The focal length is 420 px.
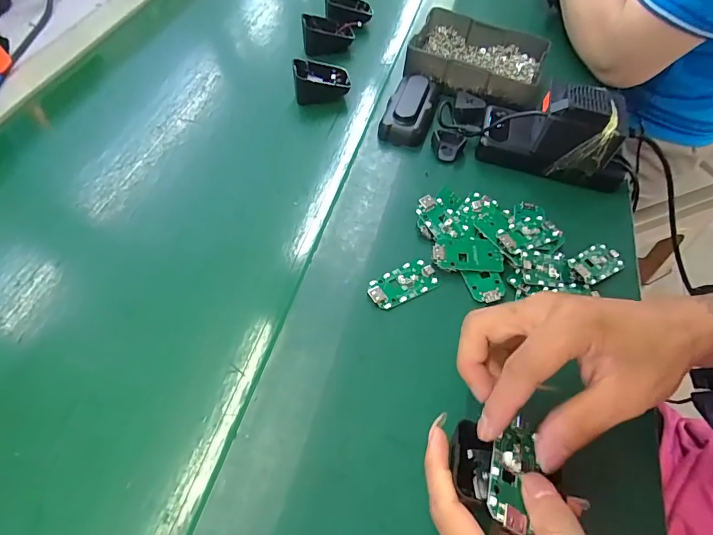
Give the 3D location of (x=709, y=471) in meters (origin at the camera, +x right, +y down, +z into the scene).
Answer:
(0.294, 0.170, 0.346)

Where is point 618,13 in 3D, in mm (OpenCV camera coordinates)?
(325, -315, 515)

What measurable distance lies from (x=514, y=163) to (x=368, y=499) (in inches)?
13.96

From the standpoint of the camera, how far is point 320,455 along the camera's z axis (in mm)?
285

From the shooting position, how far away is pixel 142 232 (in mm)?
471

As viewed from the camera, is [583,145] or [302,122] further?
[302,122]

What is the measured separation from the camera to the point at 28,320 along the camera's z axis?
0.460m

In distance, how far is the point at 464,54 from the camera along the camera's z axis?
553mm

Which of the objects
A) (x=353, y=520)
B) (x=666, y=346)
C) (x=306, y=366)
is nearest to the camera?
(x=666, y=346)

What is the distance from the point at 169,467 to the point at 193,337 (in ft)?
0.496

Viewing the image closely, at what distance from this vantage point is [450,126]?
1.511ft

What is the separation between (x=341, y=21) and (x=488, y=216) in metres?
0.374

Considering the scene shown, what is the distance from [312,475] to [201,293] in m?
0.298

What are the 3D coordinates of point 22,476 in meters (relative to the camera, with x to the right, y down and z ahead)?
(-0.337, 0.210, 0.418)

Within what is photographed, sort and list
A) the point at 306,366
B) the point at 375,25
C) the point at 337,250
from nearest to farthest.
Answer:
the point at 306,366
the point at 337,250
the point at 375,25

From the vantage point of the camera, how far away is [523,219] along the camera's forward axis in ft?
1.313

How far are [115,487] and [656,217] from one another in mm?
936

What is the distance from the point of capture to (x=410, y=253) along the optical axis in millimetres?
377

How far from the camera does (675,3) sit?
462 millimetres

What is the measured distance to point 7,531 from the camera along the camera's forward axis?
1.260 feet

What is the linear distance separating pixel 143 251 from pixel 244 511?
1.079 ft

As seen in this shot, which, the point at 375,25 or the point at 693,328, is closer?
the point at 693,328

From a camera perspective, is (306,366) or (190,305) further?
(190,305)
